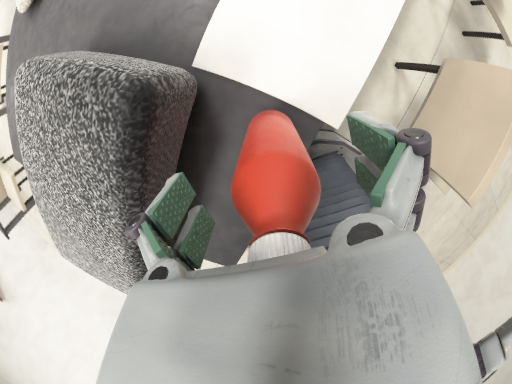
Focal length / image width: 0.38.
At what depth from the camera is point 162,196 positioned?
0.10 m

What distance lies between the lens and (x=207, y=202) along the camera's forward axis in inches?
14.53

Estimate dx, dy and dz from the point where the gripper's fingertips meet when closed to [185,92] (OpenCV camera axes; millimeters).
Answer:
(-92, -104, 67)

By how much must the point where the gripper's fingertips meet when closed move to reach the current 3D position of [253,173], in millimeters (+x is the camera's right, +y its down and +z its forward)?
(-12, -1, -3)

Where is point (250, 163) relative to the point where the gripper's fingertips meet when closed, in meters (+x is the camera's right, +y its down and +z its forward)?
(-0.014, -0.008, 0.002)

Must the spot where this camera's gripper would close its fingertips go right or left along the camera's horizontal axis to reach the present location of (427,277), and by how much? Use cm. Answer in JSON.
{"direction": "right", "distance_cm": 1.8}

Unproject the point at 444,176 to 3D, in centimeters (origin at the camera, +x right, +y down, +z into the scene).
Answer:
(53.5, -4.4, 37.0)

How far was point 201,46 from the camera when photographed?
21.4 cm

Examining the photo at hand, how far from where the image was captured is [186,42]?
0.692ft

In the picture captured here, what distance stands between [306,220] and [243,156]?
0.229ft

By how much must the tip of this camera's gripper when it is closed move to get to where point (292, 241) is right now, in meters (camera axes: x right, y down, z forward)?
(0.006, 0.034, -0.041)

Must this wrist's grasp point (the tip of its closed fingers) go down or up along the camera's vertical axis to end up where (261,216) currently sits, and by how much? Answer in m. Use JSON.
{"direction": "down", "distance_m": 0.025}

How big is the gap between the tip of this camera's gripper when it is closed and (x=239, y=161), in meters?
0.04

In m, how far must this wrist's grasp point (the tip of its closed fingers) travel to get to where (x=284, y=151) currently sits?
0.02

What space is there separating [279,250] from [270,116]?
0.606ft

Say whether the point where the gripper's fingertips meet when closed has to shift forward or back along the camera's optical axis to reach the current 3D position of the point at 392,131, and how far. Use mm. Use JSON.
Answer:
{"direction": "back", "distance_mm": 61}

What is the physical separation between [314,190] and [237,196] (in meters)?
0.05

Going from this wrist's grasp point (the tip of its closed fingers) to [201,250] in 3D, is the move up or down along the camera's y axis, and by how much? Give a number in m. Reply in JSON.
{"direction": "down", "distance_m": 0.050}

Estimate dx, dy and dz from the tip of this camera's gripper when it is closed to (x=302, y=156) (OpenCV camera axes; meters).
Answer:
(0.022, -0.014, 0.006)

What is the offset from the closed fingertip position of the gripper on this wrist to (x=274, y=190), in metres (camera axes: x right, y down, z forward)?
(0.000, 0.010, -0.014)
